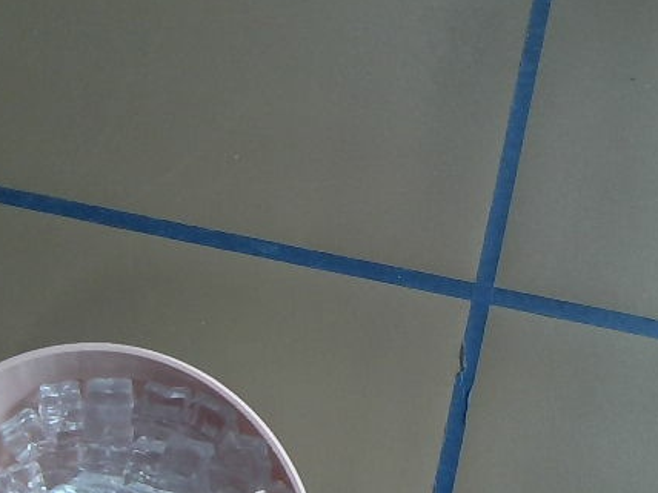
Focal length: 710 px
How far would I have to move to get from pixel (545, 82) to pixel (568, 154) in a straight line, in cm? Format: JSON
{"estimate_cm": 4.4}
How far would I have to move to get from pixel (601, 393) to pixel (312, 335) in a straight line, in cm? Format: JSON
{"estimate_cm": 16.0}
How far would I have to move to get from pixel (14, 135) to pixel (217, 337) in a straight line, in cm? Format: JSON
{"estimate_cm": 17.4}
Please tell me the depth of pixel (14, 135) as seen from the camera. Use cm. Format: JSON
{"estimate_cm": 43.4}
